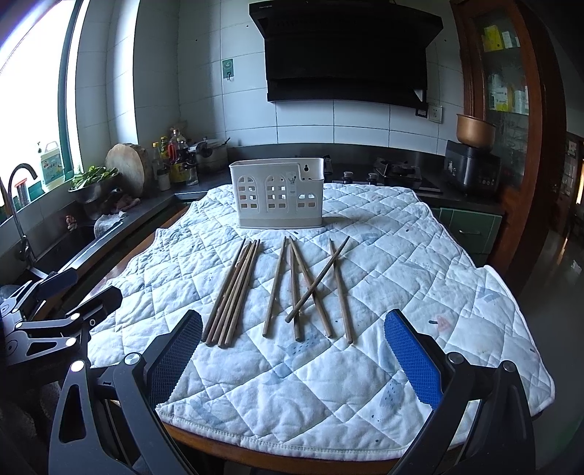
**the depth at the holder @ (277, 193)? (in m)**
0.450 m

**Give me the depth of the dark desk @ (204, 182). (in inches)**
39.2 in

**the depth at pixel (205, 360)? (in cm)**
22.1 cm

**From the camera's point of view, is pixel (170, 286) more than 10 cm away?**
Yes

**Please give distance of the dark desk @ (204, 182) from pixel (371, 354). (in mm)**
1023 mm

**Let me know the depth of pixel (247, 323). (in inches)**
10.8 in

